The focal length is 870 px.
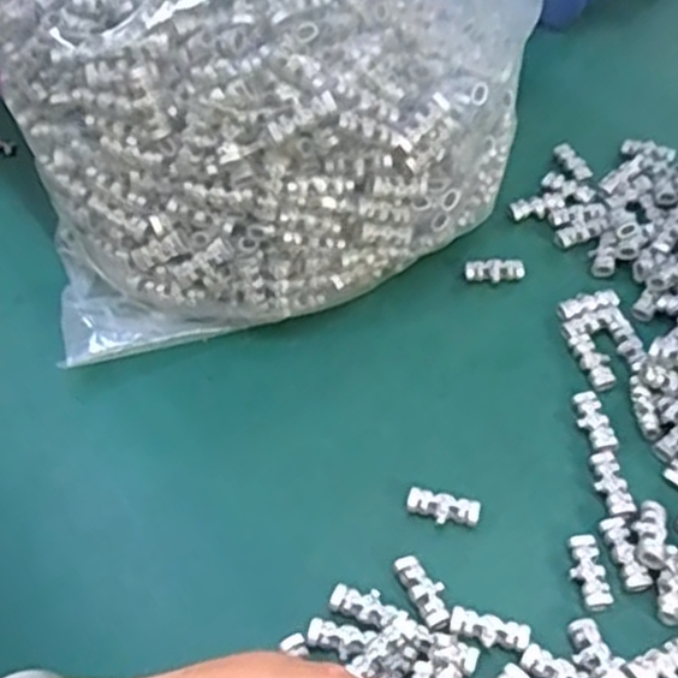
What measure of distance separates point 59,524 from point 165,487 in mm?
45

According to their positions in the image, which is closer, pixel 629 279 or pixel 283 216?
pixel 283 216

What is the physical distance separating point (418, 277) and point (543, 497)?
0.136 m

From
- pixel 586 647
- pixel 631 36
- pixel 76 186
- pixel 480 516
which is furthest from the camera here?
pixel 631 36

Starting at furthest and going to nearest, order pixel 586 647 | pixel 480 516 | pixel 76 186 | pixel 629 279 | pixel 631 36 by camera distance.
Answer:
1. pixel 631 36
2. pixel 629 279
3. pixel 76 186
4. pixel 480 516
5. pixel 586 647

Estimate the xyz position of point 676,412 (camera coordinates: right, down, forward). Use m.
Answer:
(0.149, 0.033, 0.381)

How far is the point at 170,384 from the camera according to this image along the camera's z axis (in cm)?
40.3

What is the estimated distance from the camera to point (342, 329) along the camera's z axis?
16.92 inches

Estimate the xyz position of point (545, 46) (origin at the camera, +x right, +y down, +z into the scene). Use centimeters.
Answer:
(13.7, -19.5, 58.0)

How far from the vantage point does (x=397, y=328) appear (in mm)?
432

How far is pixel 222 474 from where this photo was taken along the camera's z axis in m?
0.376

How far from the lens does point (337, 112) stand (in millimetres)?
363

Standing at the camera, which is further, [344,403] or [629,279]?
[629,279]

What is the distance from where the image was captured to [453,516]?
0.358 metres

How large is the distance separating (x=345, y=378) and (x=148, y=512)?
11.0 cm

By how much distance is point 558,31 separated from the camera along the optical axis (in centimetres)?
59.0

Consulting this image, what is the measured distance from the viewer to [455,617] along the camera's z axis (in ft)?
1.071

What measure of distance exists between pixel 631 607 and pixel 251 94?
0.255 metres

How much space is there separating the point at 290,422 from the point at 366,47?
17.0 cm

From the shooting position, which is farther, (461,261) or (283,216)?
(461,261)

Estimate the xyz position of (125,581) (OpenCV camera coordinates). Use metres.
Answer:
(-0.085, 0.097, 0.347)

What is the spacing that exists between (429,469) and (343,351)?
7.6 centimetres

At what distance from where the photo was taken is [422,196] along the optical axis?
0.401m
